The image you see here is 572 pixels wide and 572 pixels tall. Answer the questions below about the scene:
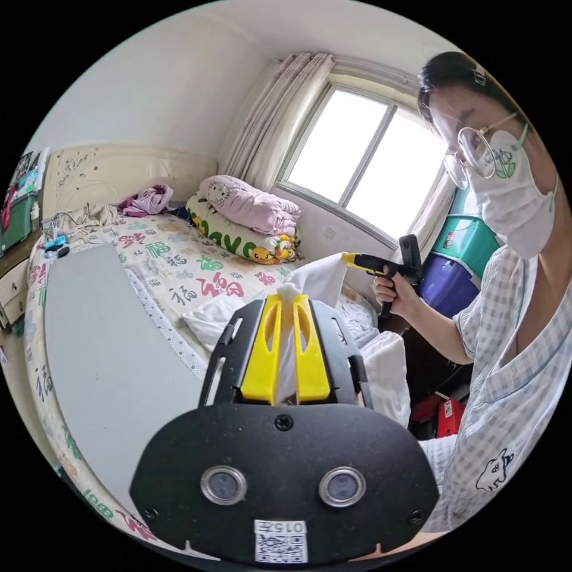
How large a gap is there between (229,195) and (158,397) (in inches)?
54.72

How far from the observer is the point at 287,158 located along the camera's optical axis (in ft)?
5.56

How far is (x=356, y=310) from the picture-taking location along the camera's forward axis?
1331 millimetres

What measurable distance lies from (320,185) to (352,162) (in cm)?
47.3

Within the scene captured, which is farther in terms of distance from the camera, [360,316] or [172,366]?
[360,316]

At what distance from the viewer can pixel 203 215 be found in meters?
1.30

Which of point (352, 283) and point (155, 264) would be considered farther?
point (352, 283)

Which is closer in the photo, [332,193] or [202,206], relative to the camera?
[202,206]

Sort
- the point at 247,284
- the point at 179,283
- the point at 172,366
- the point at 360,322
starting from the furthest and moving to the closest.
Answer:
1. the point at 360,322
2. the point at 247,284
3. the point at 179,283
4. the point at 172,366

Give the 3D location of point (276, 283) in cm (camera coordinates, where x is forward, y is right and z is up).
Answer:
(117.8, -7.9, 5.1)

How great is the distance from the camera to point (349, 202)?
5.464ft

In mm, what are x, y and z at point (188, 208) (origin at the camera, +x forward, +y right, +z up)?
(1342, -967, 800)

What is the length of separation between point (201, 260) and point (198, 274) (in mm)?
179

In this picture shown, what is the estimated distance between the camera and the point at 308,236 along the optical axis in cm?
175.9

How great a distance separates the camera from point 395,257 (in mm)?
1358

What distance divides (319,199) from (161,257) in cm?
166.4

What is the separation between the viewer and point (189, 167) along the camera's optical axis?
1.50 m

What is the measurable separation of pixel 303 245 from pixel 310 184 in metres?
0.80

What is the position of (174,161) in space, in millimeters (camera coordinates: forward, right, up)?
(1309, -1312, 1499)

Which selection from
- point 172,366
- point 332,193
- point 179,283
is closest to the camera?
point 172,366

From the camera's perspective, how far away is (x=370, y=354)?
49.2 cm

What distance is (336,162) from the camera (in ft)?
5.06

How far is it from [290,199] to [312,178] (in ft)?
1.54
